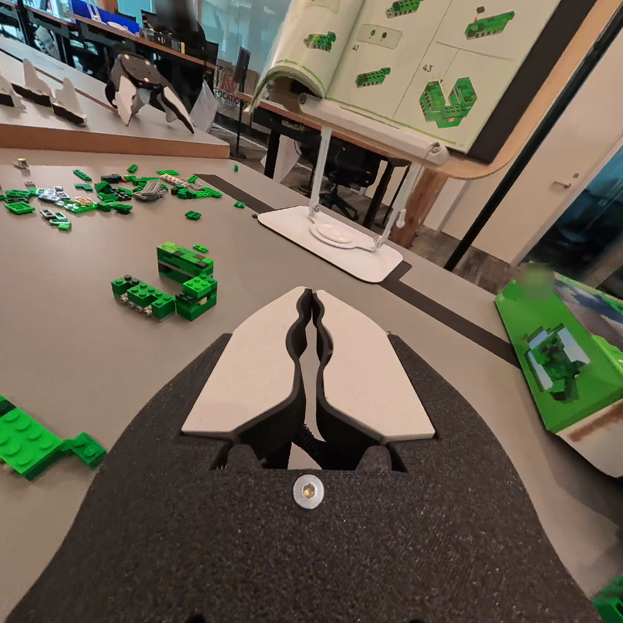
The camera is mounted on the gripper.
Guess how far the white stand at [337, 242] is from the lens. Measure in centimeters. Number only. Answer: 41.9
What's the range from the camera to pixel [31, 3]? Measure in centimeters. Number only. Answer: 397.3
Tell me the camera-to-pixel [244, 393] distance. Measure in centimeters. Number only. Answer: 7.3
